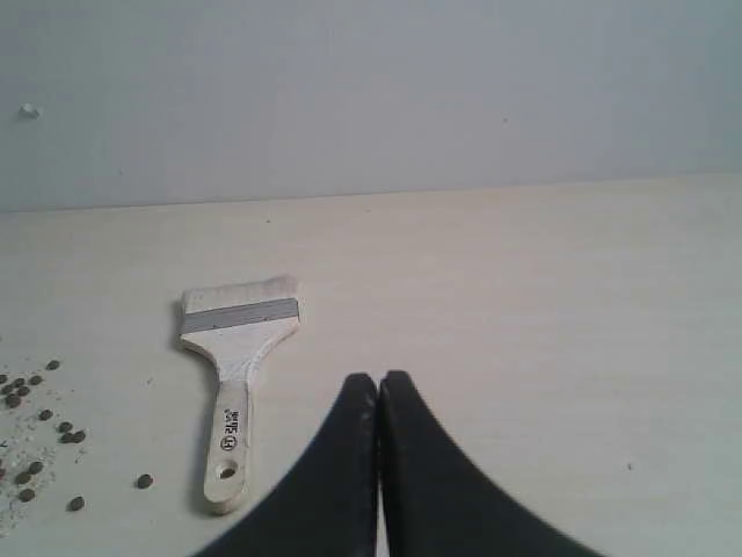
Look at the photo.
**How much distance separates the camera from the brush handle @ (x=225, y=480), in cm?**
33.1 cm.

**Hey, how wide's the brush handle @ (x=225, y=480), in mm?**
23 mm.

